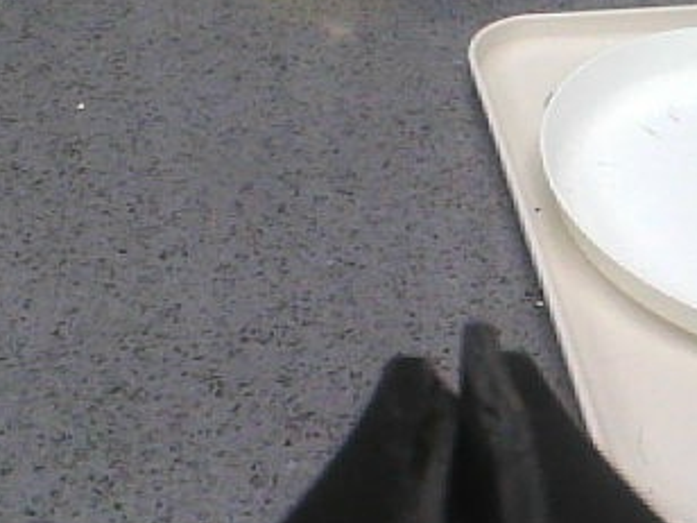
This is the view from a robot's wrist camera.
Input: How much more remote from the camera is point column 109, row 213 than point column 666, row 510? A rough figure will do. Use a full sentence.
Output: The distance from the camera to point column 109, row 213 exceeds that to point column 666, row 510 by 10 centimetres.
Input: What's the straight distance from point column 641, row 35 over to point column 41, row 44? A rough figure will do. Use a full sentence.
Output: Taking depth into account, point column 641, row 35 and point column 41, row 44 are 26 centimetres apart.
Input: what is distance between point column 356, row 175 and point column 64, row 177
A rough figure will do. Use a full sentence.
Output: The distance from point column 356, row 175 to point column 64, row 177 is 10 centimetres.
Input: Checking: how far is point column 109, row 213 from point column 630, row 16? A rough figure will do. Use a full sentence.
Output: distance from point column 109, row 213 to point column 630, row 16 is roughly 24 centimetres
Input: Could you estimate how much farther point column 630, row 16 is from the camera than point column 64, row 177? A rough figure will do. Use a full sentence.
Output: Along the viewing axis, point column 630, row 16 lies beyond point column 64, row 177 by 6 centimetres.
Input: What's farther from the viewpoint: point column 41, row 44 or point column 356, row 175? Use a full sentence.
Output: In terms of distance to the camera, between point column 41, row 44 and point column 356, row 175 the larger belongs to point column 41, row 44.
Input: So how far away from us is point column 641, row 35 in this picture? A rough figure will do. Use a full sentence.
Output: The distance between the camera and point column 641, row 35 comes out to 48 centimetres.
